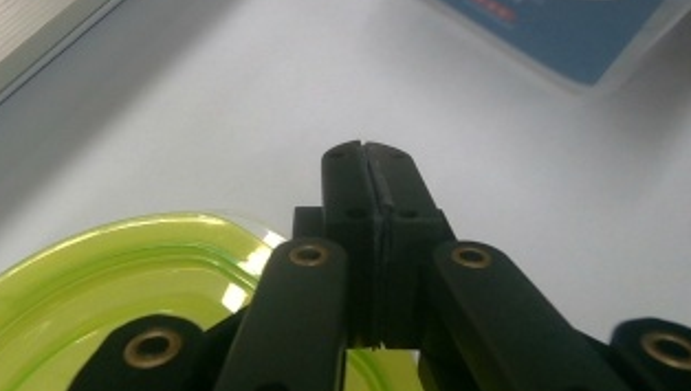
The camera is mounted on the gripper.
**how much farther is the spot at (516, 152) compared to the green lid @ (71, 317)
A) 103 millimetres
B) 24 millimetres
C) 50 millimetres**
C

**Tell me the distance between the camera and the spot at (586, 271).
A) 166 millimetres
B) 327 millimetres**
A

**What distance separates the spot at (84, 7) from the camera?
A) 99 millimetres
B) 187 millimetres**
B

**Does the spot at (423, 332) lie farther from the camera than the spot at (617, 1)?
A) Yes
B) No**
B

**How far would I have to move to get from the spot at (423, 332) to the green lid @ (71, 317) in a straight line?
A) 105 millimetres
B) 73 millimetres**
A

**Say how far the spot at (542, 326) is from the spot at (617, 1).
A) 315 millimetres
B) 483 millimetres
C) 134 millimetres
D) 206 millimetres**
C

